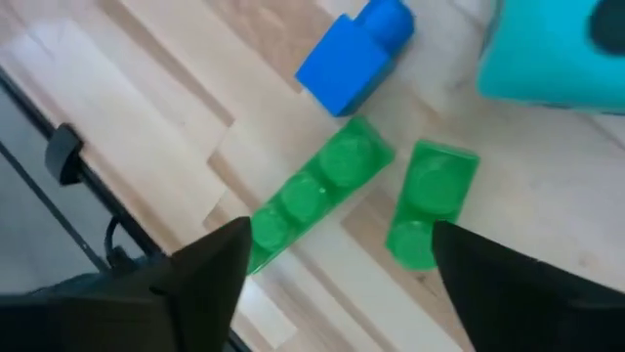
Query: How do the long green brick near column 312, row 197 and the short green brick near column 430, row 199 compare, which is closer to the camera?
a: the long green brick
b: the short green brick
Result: b
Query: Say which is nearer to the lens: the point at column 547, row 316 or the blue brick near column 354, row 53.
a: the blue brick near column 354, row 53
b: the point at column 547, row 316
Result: b
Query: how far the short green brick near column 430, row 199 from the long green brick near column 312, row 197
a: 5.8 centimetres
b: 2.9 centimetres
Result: a
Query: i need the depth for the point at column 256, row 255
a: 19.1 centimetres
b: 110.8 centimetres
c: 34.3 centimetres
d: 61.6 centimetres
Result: a
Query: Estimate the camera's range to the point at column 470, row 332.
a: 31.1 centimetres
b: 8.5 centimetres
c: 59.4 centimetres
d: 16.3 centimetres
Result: b
